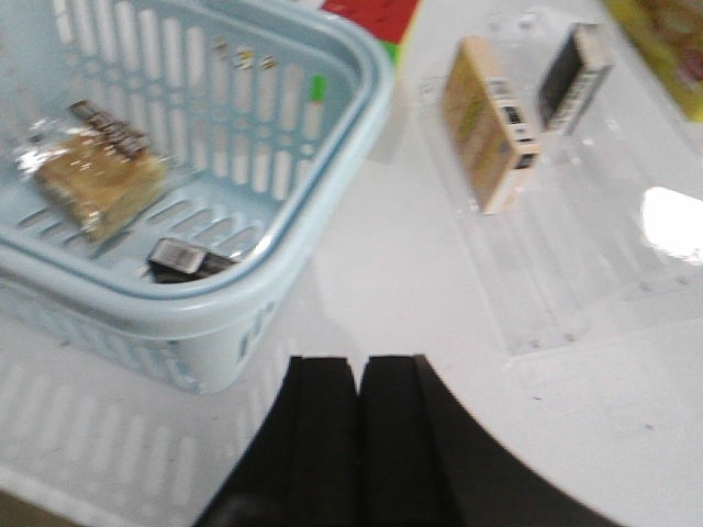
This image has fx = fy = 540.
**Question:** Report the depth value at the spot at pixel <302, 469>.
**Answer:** roughly 77 millimetres

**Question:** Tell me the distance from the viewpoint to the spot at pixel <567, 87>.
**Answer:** roughly 440 millimetres

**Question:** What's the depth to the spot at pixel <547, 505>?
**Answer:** roughly 66 millimetres

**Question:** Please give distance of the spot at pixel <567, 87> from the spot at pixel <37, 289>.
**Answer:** roughly 401 millimetres

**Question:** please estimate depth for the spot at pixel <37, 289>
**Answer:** roughly 227 millimetres

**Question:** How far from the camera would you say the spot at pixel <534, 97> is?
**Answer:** roughly 494 millimetres

